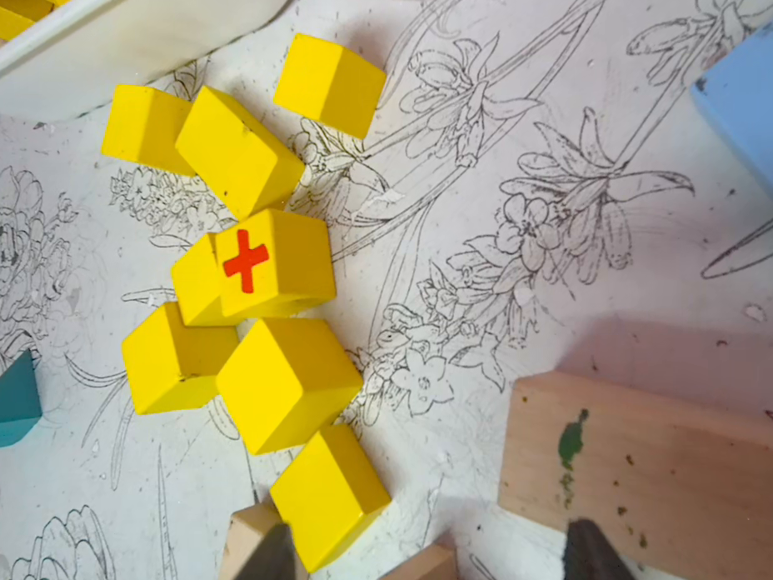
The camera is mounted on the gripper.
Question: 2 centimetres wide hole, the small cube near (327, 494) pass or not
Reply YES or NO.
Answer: NO

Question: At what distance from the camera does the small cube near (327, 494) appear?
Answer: The estimated depth of the small cube near (327, 494) from the camera is 18.1 centimetres.

